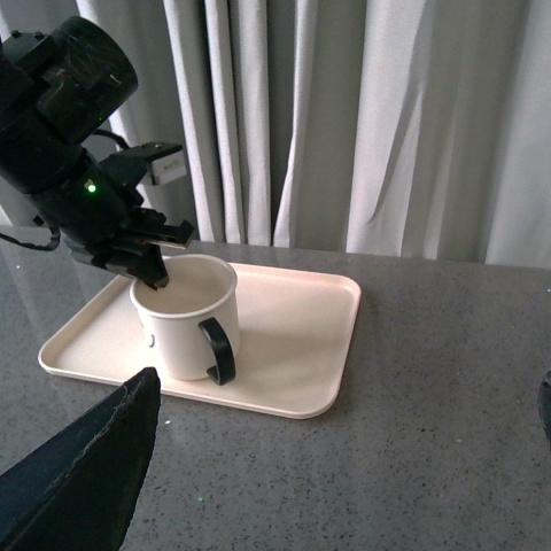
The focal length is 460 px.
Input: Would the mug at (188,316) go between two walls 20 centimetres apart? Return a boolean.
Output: true
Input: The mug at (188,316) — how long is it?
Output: approx. 11.7 centimetres
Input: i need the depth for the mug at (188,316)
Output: approx. 37.2 centimetres
